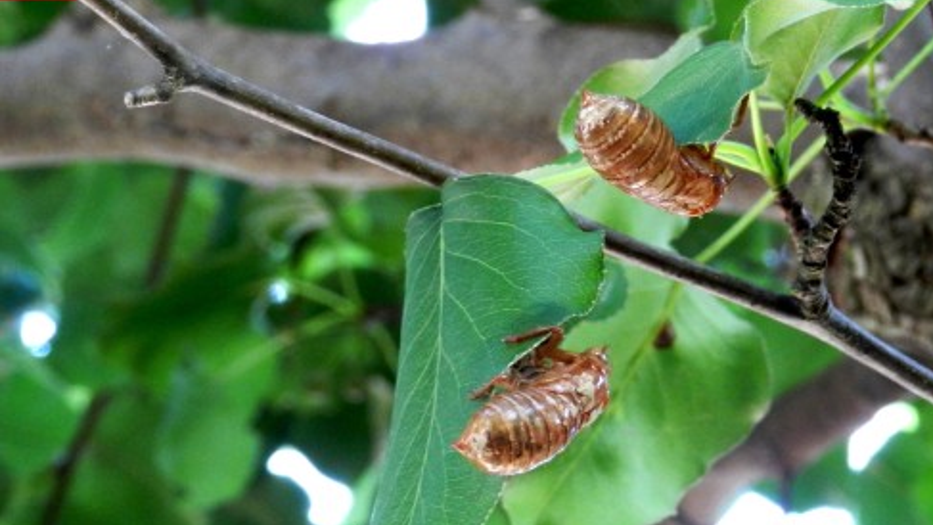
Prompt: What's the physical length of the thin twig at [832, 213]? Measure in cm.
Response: 3.1 cm

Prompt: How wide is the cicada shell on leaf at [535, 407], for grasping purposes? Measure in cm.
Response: 1.5 cm

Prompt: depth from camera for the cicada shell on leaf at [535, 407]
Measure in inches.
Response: 13.8 in

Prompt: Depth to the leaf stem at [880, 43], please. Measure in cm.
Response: 37.6 cm

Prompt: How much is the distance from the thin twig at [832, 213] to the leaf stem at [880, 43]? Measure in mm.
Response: 41 mm

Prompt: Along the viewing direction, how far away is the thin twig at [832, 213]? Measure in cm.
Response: 34.8 cm

